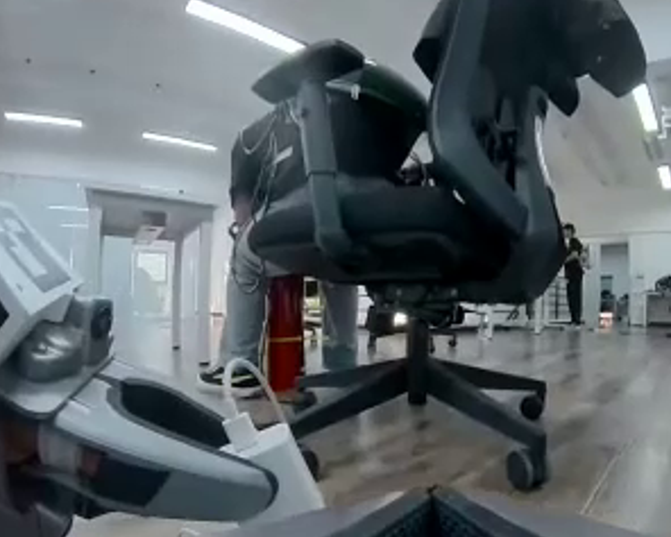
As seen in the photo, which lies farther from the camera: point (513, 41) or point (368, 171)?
point (368, 171)
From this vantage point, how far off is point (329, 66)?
approx. 58.1 cm
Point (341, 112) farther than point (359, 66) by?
approx. 11.7 cm
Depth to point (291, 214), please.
approx. 65.4 cm
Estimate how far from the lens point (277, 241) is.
approx. 67.2 cm
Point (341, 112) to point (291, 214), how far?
approx. 24.7 cm
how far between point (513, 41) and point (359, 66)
approx. 28.7 cm
